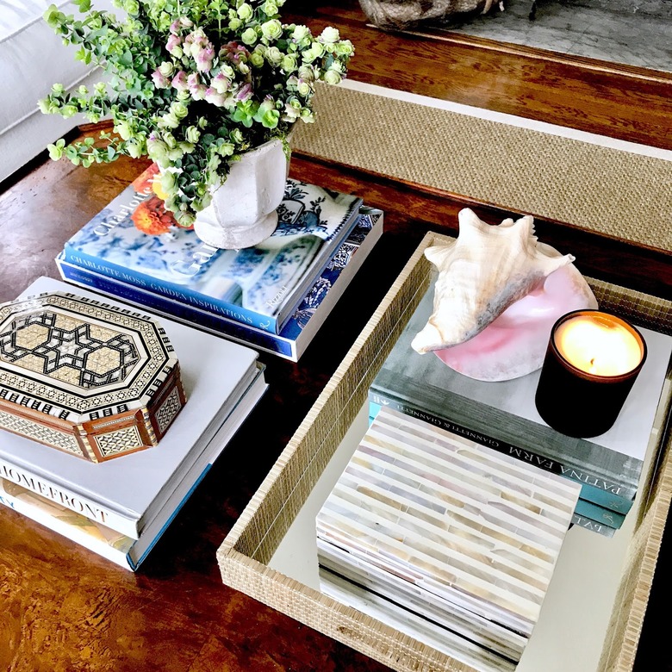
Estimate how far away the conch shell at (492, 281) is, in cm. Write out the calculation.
Edge pixels: (411, 346), (539, 248)
Actual size ≈ 12.4 cm
Size in pixels = √((539 - 411)² + (346 - 248)²) = 161 px
Focal length ≈ 680 px
Distance from the camera = focal length · actual size / size in pixels = 680 · 12.4 / 161 = 52.4 cm
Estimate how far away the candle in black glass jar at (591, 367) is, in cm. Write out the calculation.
Edge pixels: (613, 314), (558, 432)
Actual size ≈ 9.7 cm
Size in pixels = √((613 - 558)² + (432 - 314)²) = 130 px
Distance from the camera = focal length · actual size / size in pixels = 680 · 9.7 / 130 = 50.7 cm
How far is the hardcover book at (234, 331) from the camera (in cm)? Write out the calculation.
Edge pixels: (61, 278), (382, 226)
Actual size ≈ 33.5 cm
Size in pixels = √((382 - 61)² + (278 - 226)²) = 325 px
Distance from the camera = focal length · actual size / size in pixels = 680 · 33.5 / 325 = 70.1 cm
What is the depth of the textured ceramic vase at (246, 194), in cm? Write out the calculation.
Edge pixels: (281, 140), (207, 244)
Actual size ≈ 12.4 cm
Size in pixels = √((281 - 207)² + (244 - 140)²) = 128 px
Distance from the camera = focal length · actual size / size in pixels = 680 · 12.4 / 128 = 65.9 cm
